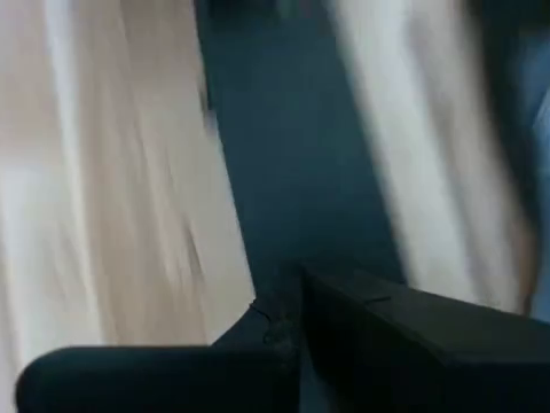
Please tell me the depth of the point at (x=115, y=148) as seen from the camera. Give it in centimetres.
19

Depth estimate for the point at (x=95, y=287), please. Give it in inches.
7

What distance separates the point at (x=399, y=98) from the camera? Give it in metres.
0.18

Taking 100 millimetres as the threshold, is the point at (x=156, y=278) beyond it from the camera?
yes

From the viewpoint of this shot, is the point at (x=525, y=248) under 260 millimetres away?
yes

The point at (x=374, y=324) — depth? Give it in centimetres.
6

